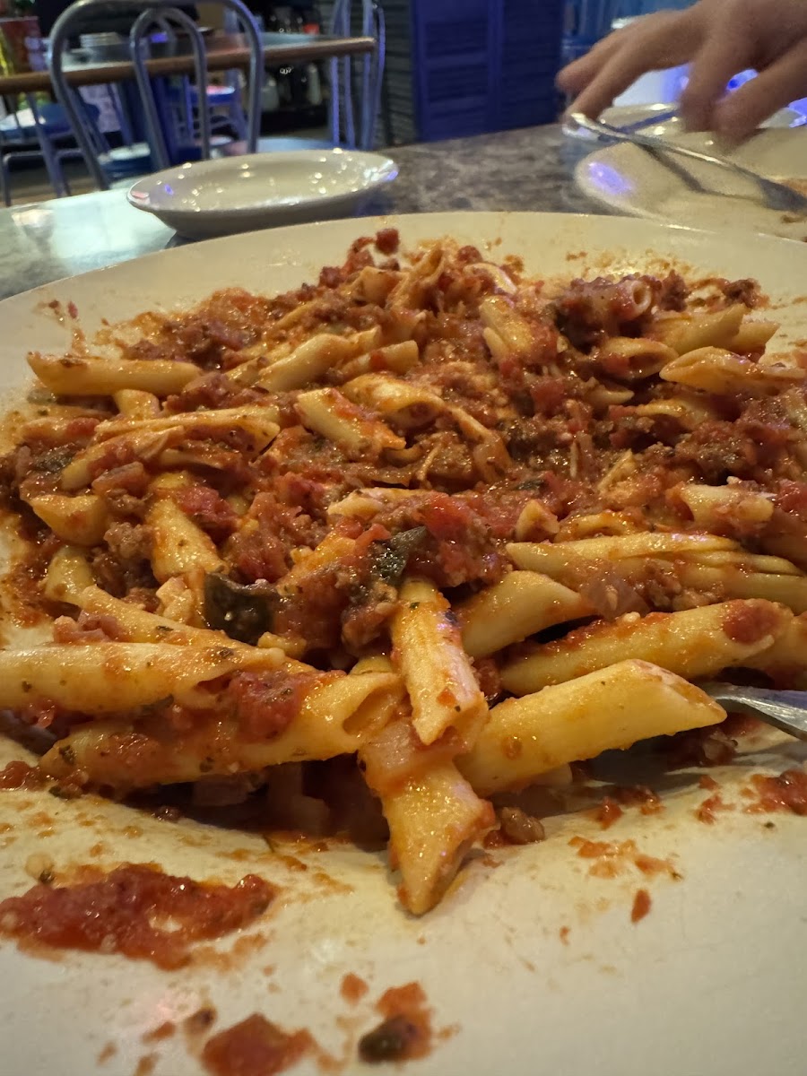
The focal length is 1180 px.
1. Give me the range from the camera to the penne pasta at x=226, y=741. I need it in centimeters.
16.4 cm
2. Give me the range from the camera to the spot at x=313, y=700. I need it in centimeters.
16.4 cm
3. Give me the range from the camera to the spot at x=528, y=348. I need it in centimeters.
24.1 cm
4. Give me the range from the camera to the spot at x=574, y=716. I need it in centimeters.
16.5 cm
